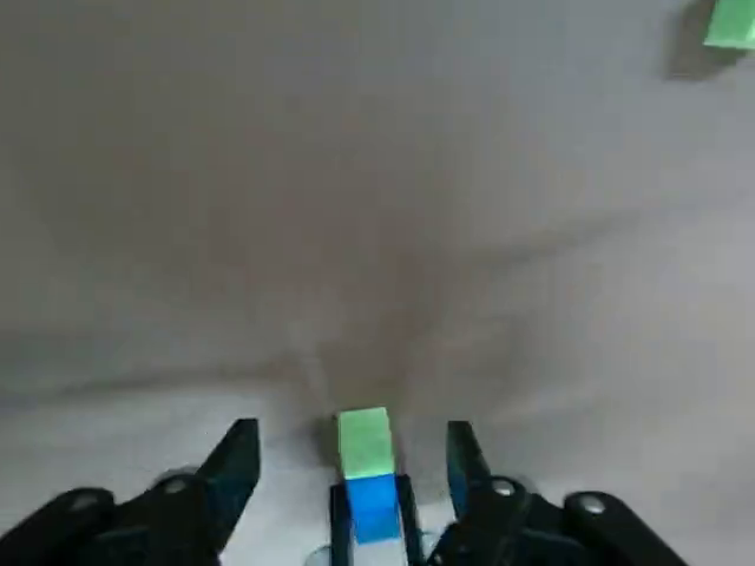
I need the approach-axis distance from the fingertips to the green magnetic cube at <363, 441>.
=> 0.025 m
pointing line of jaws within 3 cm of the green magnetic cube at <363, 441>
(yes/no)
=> yes
